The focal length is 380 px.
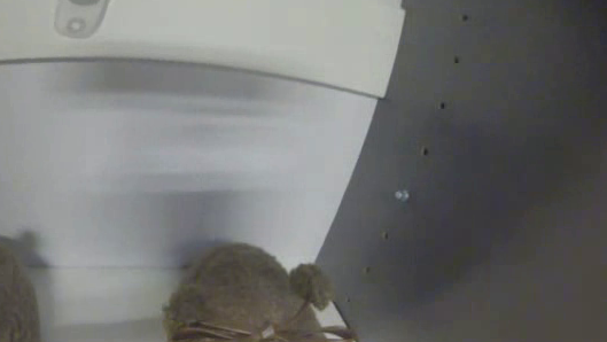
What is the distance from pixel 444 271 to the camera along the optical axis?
0.532 feet

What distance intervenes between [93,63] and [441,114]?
0.17m

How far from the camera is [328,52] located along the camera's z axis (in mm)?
195

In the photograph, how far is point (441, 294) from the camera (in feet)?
0.53

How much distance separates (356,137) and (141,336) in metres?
0.18

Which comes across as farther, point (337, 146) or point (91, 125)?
point (337, 146)

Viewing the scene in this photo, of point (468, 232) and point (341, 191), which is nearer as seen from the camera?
point (468, 232)

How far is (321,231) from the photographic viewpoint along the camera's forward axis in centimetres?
25.7

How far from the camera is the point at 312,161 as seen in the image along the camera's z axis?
0.744 feet

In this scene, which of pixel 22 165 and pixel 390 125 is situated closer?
pixel 22 165

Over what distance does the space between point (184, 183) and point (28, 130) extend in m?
0.09

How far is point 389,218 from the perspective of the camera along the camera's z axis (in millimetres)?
204

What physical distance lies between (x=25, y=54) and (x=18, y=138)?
0.05 m

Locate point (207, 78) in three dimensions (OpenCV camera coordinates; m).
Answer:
(-0.044, -0.054, 0.179)

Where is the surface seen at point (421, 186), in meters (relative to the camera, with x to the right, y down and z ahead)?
(0.060, 0.006, 0.185)

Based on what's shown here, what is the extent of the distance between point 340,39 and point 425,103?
0.187ft

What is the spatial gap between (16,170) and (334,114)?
180 millimetres

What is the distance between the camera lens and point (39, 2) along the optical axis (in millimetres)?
126

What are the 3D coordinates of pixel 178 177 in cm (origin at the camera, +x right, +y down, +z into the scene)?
(-6.9, 0.3, 20.1)

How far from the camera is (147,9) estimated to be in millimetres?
151

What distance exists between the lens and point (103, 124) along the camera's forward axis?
0.17 metres
